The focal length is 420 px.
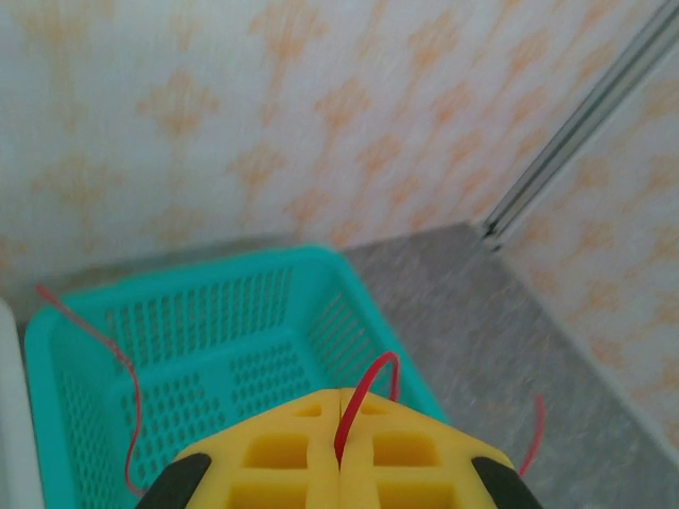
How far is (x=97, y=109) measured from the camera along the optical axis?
0.886ft

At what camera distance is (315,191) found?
448 mm

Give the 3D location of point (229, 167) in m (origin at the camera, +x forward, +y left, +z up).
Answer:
(0.363, 0.091, 0.077)

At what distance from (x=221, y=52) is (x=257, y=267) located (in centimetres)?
17.7

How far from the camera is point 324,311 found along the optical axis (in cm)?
42.2

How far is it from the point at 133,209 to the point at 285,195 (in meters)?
0.15

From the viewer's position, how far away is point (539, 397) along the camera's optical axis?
514 mm

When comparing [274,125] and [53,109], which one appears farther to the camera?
[274,125]

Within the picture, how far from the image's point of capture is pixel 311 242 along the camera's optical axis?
0.52m

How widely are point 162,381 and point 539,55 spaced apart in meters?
0.51

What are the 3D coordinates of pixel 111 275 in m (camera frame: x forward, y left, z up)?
(0.392, 0.210, -0.019)

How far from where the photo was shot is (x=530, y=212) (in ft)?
2.32

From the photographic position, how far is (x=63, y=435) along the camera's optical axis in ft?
0.82

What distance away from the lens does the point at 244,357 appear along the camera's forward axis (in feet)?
1.39

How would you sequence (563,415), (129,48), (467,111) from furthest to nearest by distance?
(563,415) > (467,111) > (129,48)

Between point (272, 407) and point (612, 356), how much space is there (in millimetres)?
546

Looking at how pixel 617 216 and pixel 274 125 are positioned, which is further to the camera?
pixel 617 216
